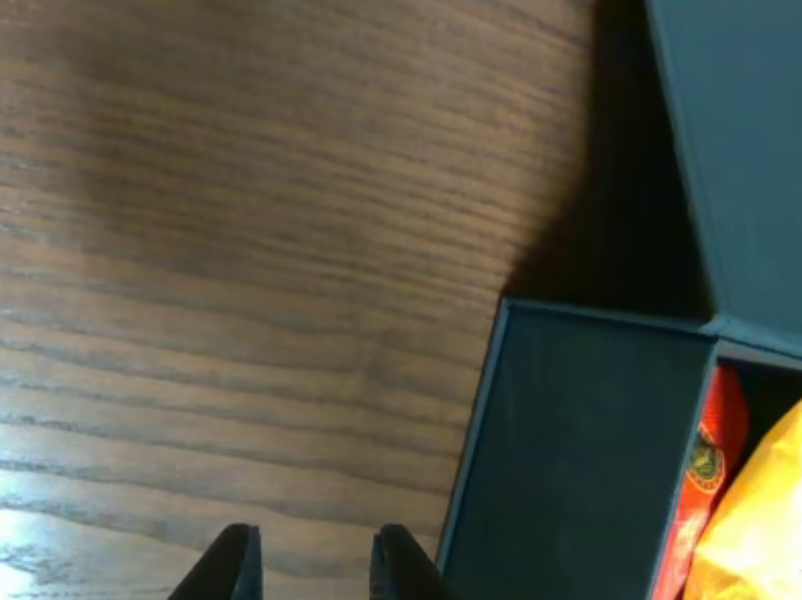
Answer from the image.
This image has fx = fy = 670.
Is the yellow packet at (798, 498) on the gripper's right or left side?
right

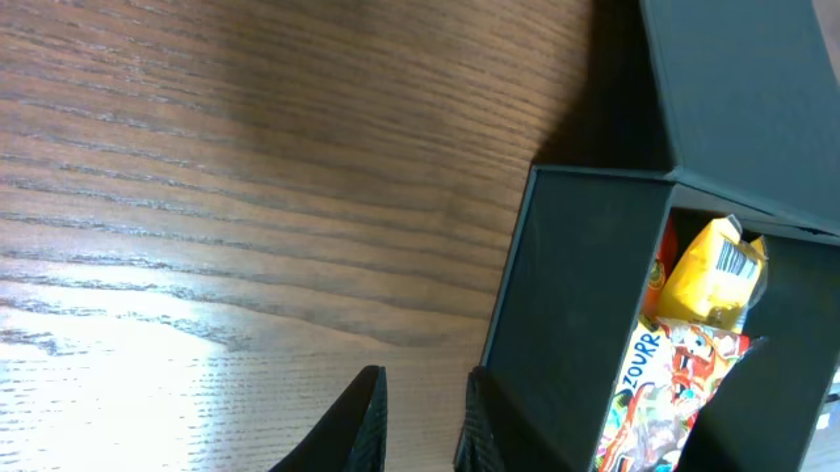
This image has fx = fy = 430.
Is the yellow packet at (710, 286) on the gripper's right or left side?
right

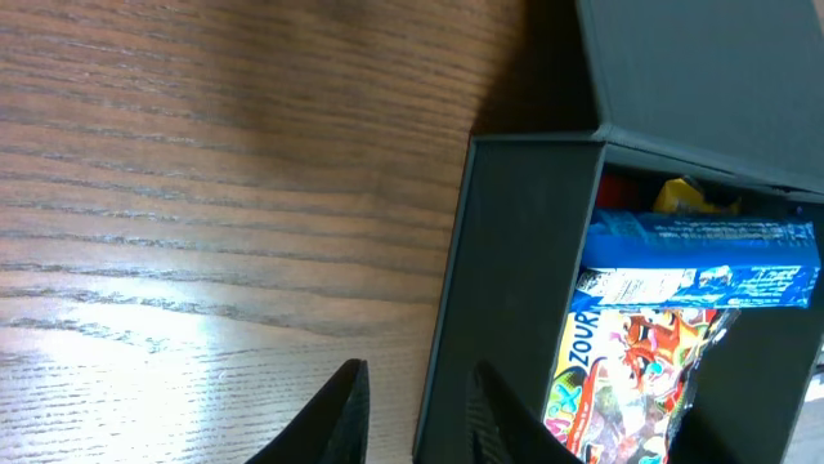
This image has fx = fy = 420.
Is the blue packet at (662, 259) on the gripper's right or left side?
right

